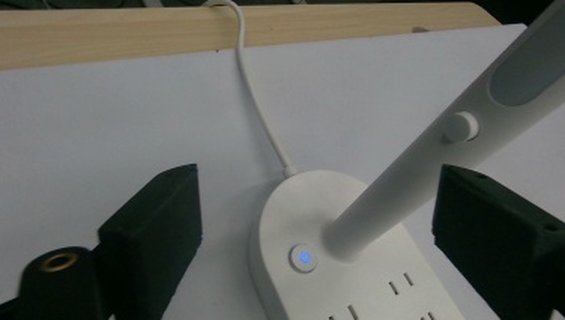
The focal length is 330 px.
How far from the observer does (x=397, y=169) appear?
0.434 feet

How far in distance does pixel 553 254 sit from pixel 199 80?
0.261 meters

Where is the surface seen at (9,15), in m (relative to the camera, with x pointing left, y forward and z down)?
(0.243, 0.294, -0.128)

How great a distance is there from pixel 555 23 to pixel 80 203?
0.752 feet

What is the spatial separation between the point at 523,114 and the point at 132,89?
24.8cm

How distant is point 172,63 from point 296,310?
0.218 meters

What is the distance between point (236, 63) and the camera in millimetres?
299

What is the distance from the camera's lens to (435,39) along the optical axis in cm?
43.4

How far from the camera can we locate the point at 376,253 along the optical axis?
7.66 inches

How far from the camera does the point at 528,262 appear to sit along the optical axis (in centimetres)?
6.4

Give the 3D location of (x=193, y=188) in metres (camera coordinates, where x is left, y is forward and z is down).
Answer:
(0.025, 0.091, 0.008)

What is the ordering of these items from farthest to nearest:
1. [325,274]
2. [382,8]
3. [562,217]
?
[382,8]
[562,217]
[325,274]

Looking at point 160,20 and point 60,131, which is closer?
point 60,131

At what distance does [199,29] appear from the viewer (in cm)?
34.6

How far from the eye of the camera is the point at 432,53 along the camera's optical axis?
0.411 meters

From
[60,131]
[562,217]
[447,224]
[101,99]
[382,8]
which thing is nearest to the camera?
[447,224]

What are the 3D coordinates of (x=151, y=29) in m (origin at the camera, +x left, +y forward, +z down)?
(0.131, 0.328, -0.131)

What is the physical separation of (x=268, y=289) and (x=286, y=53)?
232 millimetres

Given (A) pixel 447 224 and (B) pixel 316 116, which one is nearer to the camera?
(A) pixel 447 224

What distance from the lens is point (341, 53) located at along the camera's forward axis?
1.162 feet

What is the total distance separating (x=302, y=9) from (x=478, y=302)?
0.366 meters

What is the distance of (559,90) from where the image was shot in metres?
0.083

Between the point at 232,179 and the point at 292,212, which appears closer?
the point at 292,212
